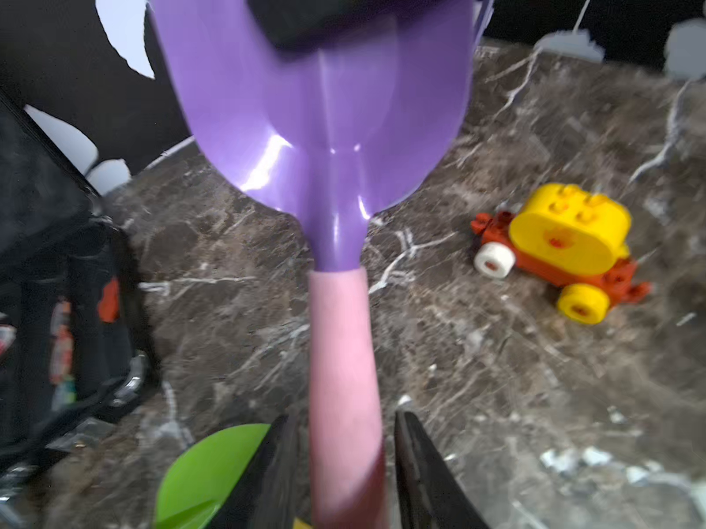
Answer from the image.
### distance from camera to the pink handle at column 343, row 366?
7.8 centimeters

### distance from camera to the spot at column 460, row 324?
23.6 centimeters

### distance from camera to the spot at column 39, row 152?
27.2 centimeters

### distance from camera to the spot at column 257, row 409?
22.2 centimeters

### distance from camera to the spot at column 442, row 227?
29.0 centimeters

